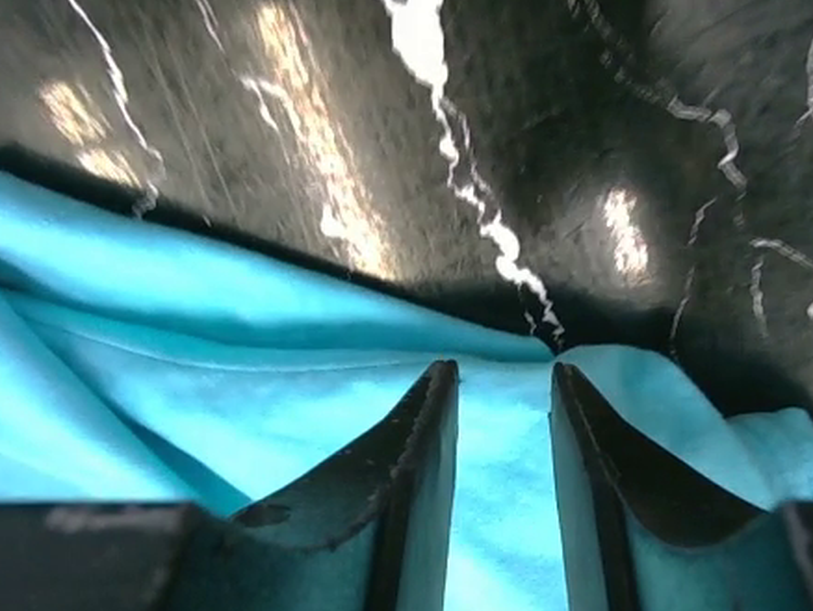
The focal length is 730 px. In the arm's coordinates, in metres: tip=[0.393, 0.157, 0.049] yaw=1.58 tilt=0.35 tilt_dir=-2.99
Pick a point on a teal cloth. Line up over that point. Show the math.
Teal cloth: at (101, 355)
Spot straight below the gripper: (511, 284)
Gap right in the image ≈ -0.098 m
Gap up in the image ≈ -0.010 m
Image right, in the arm's axes = (cos(yaw), sin(yaw)) = (cos(1.58), sin(1.58)) = (-0.009, 1.000)
Image up, in the arm's axes = (-sin(yaw), cos(yaw)) = (-1.000, -0.009)
Move = gap right × image right + gap up × image up = -0.098 × (-0.009, 1.000) + (-0.010) × (-1.000, -0.009) = (0.011, -0.098) m
Target = tip + move = (0.393, 0.157) + (0.011, -0.098) = (0.404, 0.059) m
Distance to move = √(0.011² + (-0.098)²) = 0.099 m
Lined up before the move (within 0.02 m)? 0.099 ≥ 0.02, so no
